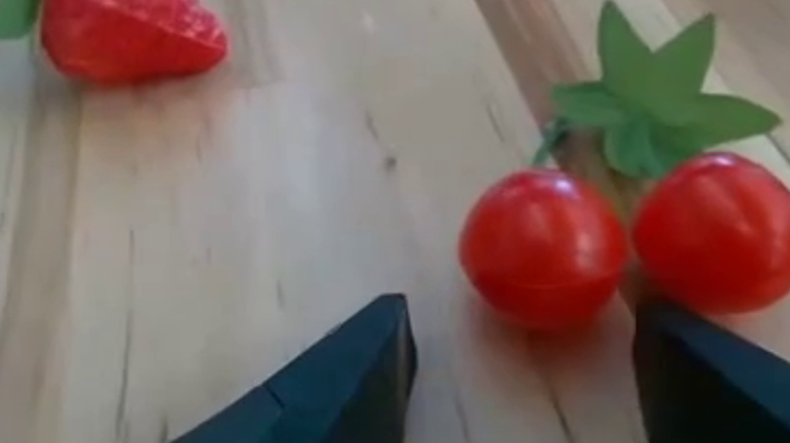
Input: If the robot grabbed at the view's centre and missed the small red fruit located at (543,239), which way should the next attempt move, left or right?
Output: right
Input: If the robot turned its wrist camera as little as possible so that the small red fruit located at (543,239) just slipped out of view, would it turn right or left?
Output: left
